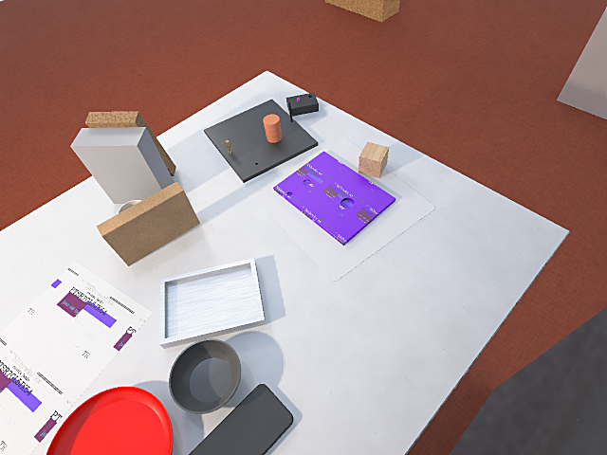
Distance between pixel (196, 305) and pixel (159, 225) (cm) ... 16.8
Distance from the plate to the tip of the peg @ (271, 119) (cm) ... 5.1
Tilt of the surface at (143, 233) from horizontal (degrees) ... 90
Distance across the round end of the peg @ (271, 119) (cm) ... 3.6
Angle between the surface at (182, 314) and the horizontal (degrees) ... 0
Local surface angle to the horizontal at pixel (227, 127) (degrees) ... 0
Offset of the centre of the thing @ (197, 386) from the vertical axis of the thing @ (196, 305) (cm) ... 12.8
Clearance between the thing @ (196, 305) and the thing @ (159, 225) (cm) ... 7.9
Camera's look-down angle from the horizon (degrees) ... 54
